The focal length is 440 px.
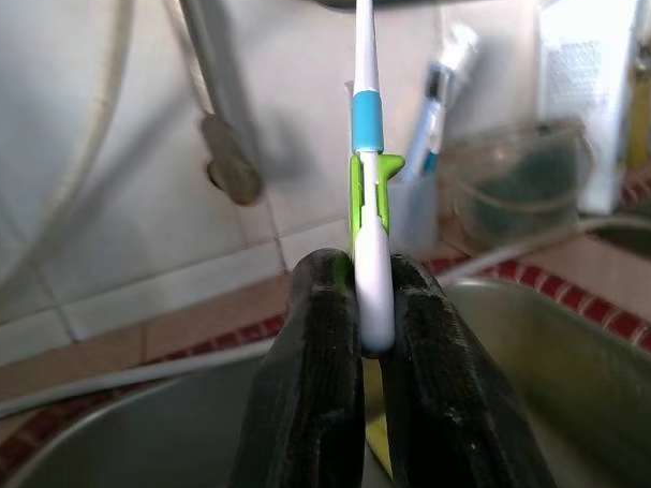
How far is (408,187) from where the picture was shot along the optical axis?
1.136ft

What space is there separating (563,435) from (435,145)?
246 millimetres

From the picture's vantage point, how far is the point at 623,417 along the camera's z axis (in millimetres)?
278

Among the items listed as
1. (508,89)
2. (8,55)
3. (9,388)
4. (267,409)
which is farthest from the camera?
(508,89)

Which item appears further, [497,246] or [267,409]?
[497,246]

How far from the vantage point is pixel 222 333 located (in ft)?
1.101

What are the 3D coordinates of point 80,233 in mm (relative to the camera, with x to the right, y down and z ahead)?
(-185, -8, 328)

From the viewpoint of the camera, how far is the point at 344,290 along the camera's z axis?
0.256ft

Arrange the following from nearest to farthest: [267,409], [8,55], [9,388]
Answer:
[267,409]
[8,55]
[9,388]

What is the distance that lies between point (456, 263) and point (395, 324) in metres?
0.303

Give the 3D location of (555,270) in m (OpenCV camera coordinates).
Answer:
(0.179, 0.021, 0.334)

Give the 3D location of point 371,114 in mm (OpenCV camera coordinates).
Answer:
(11, -31, 104)

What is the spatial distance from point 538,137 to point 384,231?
0.319 metres

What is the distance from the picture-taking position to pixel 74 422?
0.939ft

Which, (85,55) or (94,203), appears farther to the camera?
(94,203)

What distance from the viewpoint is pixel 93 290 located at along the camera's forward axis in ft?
1.136

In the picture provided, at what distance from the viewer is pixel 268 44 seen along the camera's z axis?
0.330 meters

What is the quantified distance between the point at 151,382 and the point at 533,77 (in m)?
0.438

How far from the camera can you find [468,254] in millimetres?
370

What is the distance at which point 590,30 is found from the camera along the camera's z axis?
33.8 centimetres

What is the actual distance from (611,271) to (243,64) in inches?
12.57

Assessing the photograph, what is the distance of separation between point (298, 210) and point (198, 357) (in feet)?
0.494
